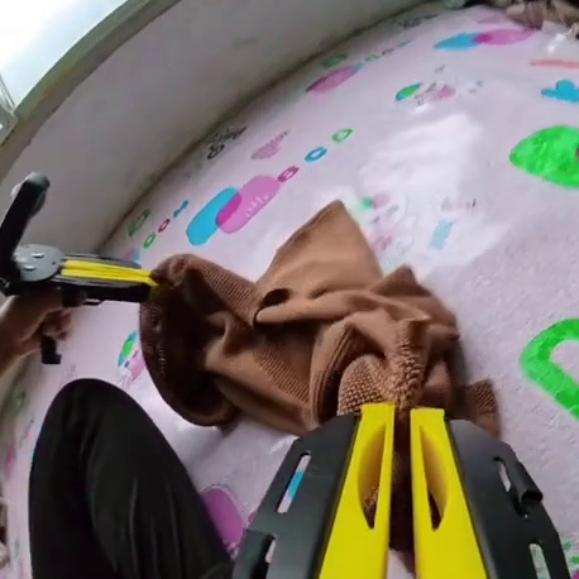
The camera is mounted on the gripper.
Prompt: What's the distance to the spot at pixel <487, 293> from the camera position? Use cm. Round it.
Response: I'd say 34 cm.

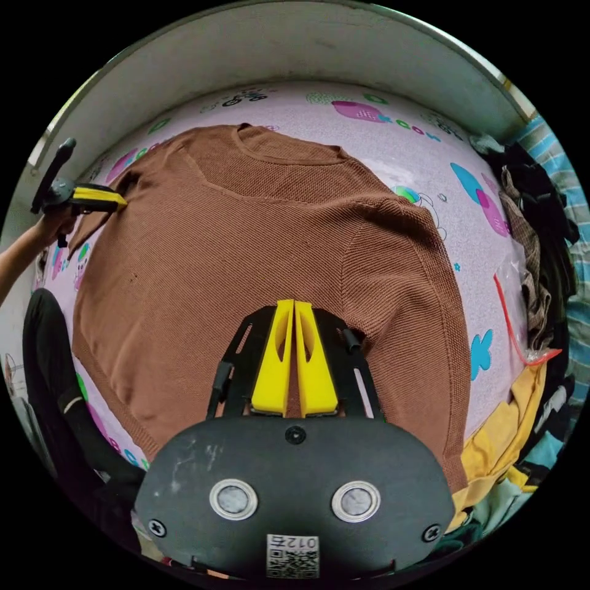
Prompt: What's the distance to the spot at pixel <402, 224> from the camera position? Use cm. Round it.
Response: I'd say 20 cm.

